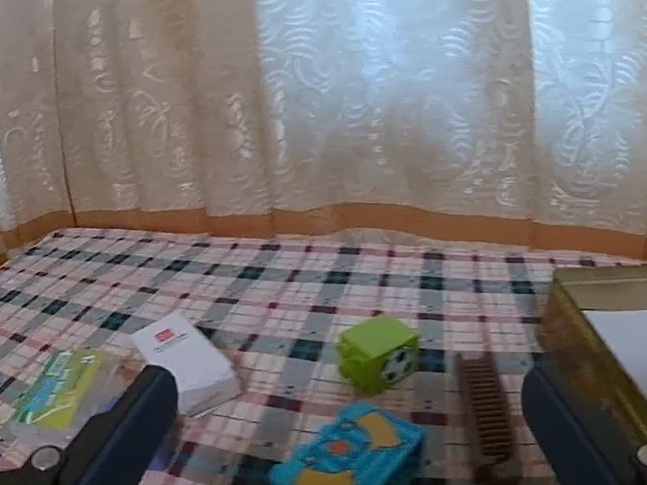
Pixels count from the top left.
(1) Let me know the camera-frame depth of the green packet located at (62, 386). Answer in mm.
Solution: 193 mm.
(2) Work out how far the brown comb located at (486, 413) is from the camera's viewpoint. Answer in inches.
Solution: 7.9 in.
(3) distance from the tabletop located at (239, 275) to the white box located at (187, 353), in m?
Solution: 0.156 m.
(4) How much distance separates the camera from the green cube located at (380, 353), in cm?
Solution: 23.0 cm.
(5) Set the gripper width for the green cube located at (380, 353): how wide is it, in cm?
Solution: 5.4 cm.
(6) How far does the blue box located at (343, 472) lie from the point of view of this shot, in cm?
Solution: 15.4 cm.
